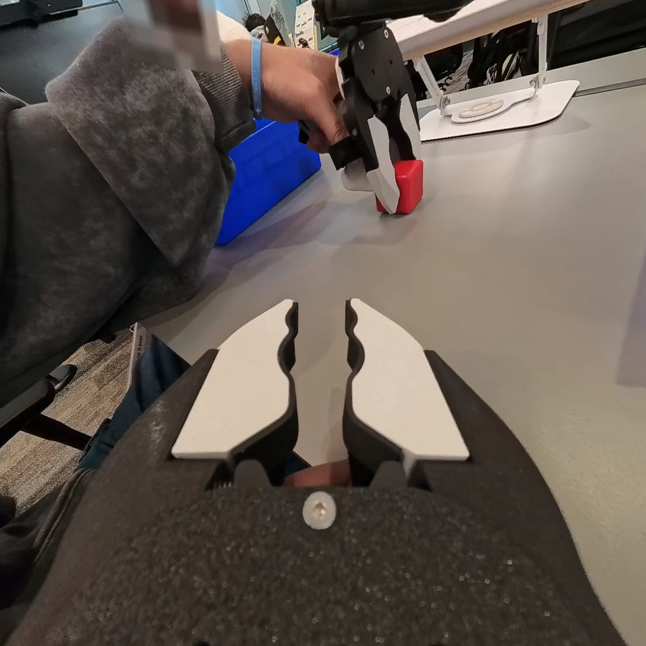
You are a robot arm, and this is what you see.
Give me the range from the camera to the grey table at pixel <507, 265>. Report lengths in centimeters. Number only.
20.7
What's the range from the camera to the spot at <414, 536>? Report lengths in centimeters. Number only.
4.6
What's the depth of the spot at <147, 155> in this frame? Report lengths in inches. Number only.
9.0
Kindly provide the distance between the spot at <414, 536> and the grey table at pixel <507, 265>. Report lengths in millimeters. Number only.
219
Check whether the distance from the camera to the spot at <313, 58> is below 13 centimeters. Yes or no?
No
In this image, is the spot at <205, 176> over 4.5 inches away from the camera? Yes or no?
Yes
